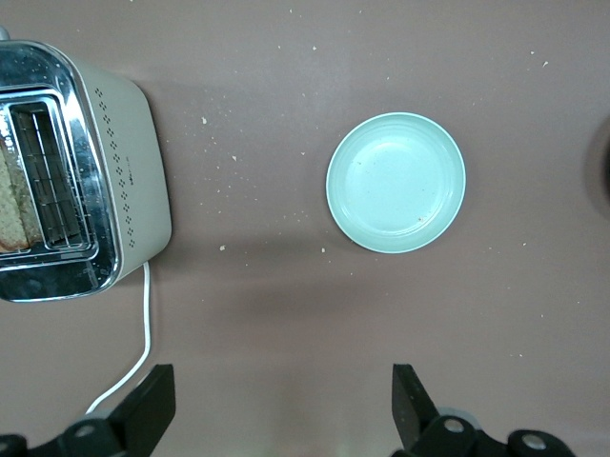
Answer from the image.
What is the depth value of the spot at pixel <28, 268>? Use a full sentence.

By my estimate, the spot at pixel <28, 268> is 0.365 m from the camera.

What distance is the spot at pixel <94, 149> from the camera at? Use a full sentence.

Along the camera's viewing axis, the spot at pixel <94, 149> is 0.348 m out.

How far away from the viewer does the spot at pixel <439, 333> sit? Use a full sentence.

By my estimate, the spot at pixel <439, 333> is 0.594 m from the camera.

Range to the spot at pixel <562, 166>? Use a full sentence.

The camera's distance to the spot at pixel <562, 166> comes out to 0.542 m.

